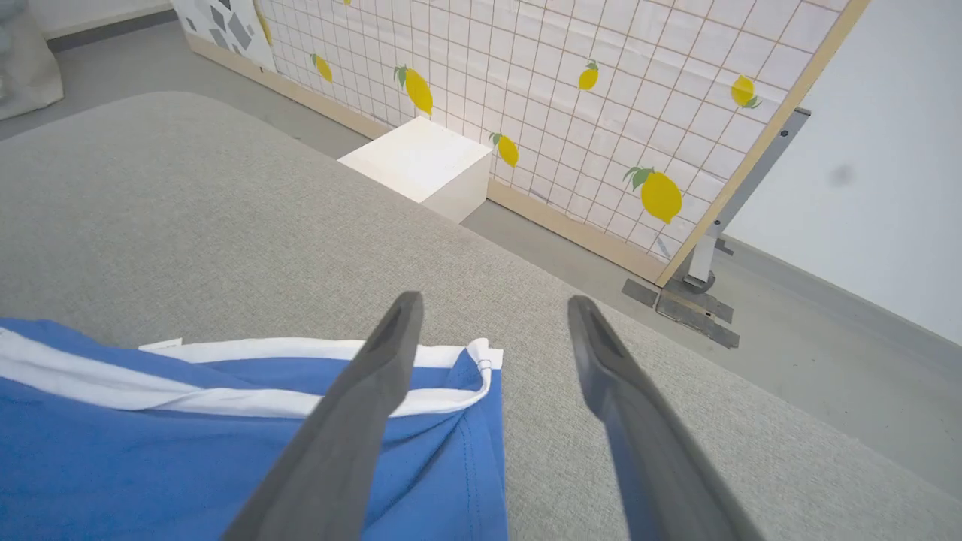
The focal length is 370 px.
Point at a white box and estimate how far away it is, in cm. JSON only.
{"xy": [418, 165], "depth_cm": 78.2}
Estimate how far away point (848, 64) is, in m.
0.577
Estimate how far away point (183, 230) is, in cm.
30.8
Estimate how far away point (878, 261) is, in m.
0.714
